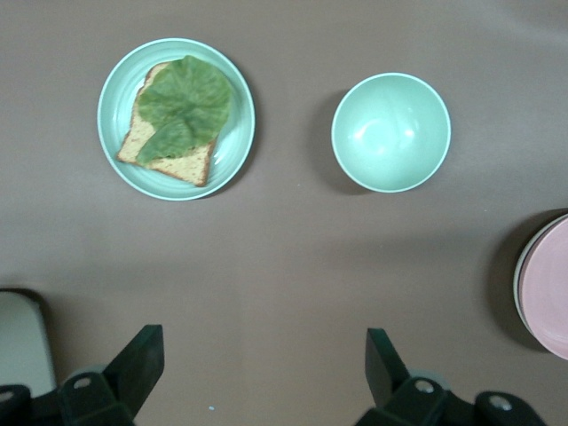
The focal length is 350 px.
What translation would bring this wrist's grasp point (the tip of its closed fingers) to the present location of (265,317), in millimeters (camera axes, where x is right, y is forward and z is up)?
(-18, 308, -76)

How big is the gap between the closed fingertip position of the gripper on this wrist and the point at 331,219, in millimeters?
306

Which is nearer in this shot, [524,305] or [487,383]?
[524,305]

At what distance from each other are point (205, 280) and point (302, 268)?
133 mm

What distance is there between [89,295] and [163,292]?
10.7 cm

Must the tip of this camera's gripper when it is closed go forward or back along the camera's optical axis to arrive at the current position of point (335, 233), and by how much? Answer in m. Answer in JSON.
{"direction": "forward", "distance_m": 0.294}

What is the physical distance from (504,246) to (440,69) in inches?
9.63

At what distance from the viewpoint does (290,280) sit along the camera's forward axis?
46.6 cm

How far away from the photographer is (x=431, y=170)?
0.397m

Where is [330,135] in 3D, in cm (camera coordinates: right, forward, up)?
(5.7, 44.5, 10.5)

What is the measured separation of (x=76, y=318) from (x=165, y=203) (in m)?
0.211

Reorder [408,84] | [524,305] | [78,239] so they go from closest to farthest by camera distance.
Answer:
[408,84], [524,305], [78,239]

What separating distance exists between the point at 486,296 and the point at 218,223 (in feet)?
1.226

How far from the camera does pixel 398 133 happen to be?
431mm

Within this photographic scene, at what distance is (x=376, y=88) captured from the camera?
1.324ft

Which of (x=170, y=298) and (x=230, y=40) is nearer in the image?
(x=230, y=40)

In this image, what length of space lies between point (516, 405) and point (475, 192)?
1.324 feet

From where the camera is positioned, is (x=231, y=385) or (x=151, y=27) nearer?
(x=151, y=27)

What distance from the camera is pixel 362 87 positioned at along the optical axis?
0.395 m

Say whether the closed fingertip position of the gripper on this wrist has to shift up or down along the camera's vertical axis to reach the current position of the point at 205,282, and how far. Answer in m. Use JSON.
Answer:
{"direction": "down", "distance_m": 0.028}

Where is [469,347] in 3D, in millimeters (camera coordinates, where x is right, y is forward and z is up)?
(251, 467, -179)

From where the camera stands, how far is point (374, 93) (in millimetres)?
410

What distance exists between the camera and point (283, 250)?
1.518 ft

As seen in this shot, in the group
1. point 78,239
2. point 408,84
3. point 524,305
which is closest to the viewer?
point 408,84

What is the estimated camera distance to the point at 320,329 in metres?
0.472

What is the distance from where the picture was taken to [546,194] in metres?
0.443

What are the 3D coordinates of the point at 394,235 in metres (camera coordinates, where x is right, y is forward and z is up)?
(0.143, 0.455, -0.025)
